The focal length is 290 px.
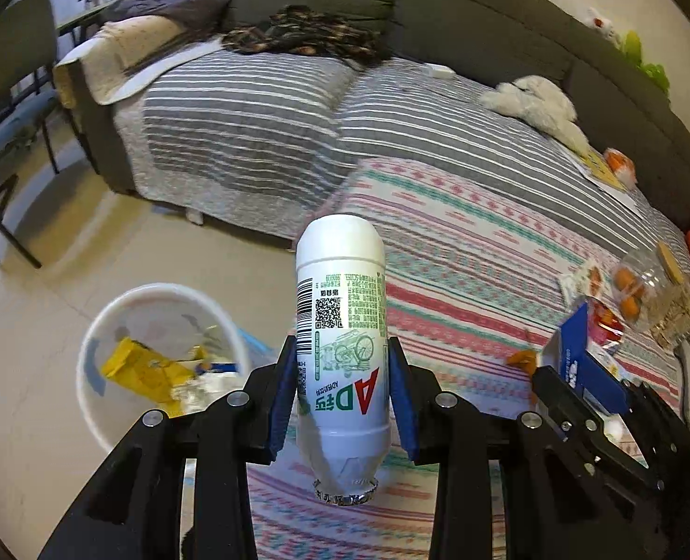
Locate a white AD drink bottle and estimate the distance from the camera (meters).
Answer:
(340, 325), 0.099 meters

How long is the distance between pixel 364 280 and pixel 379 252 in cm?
1.6

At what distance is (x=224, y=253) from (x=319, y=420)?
0.621 m

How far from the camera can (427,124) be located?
38.5 centimetres

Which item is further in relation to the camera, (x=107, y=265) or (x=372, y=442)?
(x=107, y=265)

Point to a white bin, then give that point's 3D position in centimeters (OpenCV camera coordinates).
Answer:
[157,367], at (-22.7, 10.8, 28.5)

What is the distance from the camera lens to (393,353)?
0.340 feet

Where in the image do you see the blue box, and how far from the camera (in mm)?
[579, 358], 121 mm

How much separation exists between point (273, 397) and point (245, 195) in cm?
52.0

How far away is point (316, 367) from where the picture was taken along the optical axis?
98 mm

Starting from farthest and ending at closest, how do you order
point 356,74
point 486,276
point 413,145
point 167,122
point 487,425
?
point 356,74, point 167,122, point 413,145, point 486,276, point 487,425

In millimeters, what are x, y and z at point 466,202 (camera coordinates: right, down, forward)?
(161, -102, 350)

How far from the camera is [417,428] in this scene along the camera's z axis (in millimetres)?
70

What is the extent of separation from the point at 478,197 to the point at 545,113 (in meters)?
0.346

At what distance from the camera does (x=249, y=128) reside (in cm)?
41.4

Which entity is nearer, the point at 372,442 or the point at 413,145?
the point at 372,442

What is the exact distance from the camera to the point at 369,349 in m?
0.099

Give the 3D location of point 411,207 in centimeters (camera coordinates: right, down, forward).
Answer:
(8.0, -8.8, 33.5)

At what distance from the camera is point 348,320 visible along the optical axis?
99mm

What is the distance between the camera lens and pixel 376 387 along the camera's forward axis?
9.8cm
